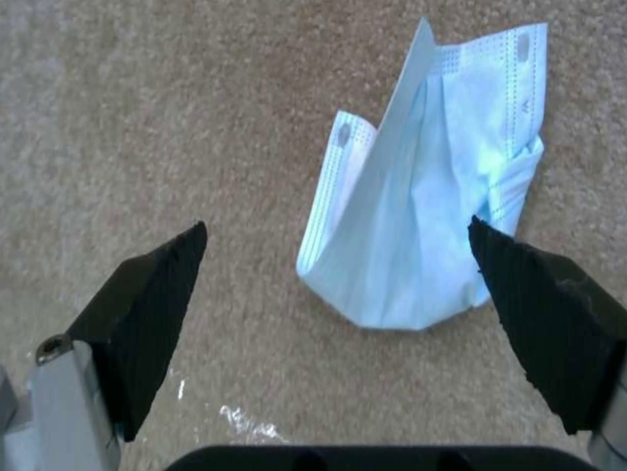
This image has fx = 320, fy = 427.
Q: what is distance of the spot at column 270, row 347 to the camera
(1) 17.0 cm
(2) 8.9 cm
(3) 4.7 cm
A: 1
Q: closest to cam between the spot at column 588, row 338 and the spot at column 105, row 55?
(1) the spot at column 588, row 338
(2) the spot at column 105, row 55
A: 1
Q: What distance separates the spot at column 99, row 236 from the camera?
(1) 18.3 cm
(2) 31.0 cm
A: 1
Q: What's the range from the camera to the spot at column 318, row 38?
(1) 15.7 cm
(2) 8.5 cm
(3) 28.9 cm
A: 1
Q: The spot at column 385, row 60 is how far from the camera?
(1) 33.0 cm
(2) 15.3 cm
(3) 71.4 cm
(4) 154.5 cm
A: 2
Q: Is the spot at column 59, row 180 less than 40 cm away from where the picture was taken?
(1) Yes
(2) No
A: 1
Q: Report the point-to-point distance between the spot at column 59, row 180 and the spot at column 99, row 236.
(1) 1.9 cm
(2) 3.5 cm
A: 2
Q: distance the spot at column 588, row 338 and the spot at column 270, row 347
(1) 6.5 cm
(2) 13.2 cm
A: 2
